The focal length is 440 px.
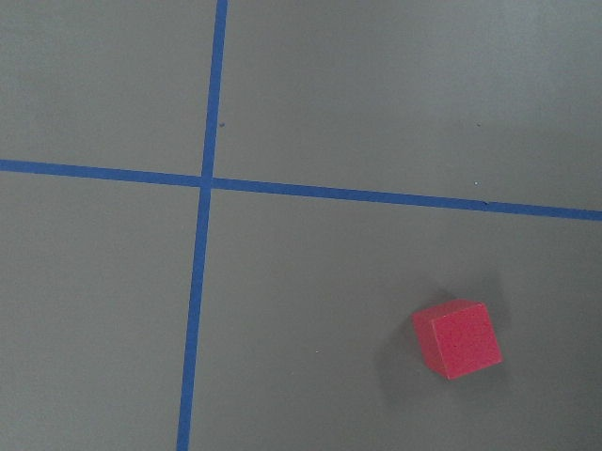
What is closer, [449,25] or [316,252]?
[316,252]

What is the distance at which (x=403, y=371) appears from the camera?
0.398 m

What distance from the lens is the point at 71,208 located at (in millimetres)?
380

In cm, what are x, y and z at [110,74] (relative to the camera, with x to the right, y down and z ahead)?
(-17.2, -13.8, 39.3)

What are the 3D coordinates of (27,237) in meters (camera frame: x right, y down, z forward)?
(-0.235, 0.009, 0.374)

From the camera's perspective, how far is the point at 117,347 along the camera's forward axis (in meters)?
0.375

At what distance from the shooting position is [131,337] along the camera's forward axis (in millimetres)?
377

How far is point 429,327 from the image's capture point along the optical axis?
1.184 feet

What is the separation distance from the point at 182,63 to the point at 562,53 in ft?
1.237

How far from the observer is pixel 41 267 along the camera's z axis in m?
0.374

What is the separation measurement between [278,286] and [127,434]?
7.03 inches

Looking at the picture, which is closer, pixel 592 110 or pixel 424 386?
pixel 424 386

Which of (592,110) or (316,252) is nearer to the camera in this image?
(316,252)

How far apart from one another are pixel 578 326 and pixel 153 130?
44.0 centimetres

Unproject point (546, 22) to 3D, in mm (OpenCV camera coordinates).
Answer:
(250, -209, 442)

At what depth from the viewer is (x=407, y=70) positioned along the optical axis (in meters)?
0.422

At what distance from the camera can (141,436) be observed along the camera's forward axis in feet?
1.216

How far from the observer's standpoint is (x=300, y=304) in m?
0.394

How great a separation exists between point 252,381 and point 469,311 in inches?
7.64

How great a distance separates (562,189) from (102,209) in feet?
1.421

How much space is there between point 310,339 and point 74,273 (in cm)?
21.3
